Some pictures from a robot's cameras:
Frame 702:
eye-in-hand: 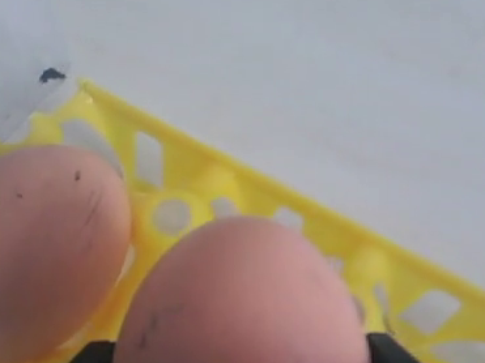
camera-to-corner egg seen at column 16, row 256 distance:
133 millimeters
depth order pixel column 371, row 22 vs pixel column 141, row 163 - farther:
pixel column 371, row 22
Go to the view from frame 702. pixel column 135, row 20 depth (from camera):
239 millimeters
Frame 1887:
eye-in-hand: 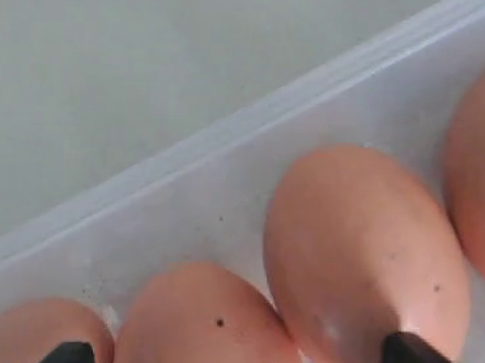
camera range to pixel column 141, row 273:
180 millimeters
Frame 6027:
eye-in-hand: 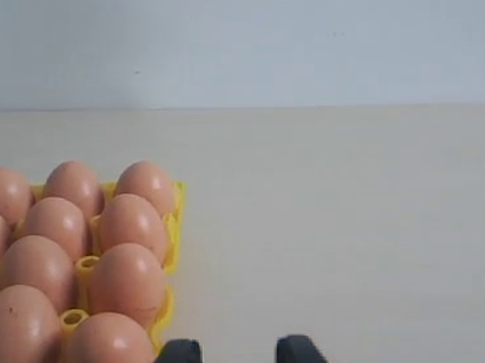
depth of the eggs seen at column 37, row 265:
343 millimeters
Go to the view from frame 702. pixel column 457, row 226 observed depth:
213 millimeters
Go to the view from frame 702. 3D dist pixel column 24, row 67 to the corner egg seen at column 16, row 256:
110 millimeters
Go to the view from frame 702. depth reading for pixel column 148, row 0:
243 millimeters
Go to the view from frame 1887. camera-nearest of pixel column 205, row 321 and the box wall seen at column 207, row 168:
pixel column 205, row 321
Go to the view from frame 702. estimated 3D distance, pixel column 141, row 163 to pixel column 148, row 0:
77 millimeters
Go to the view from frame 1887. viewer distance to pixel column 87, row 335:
142 millimeters
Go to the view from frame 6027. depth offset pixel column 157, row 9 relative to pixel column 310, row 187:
102 millimeters
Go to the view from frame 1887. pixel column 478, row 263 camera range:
134 millimeters
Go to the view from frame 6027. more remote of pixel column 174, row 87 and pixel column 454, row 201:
pixel column 174, row 87
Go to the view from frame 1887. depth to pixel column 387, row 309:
121 millimeters
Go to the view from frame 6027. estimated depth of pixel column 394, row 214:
514 millimeters
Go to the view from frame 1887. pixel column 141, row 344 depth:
134 millimeters
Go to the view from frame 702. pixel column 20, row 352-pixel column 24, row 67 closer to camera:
pixel column 20, row 352
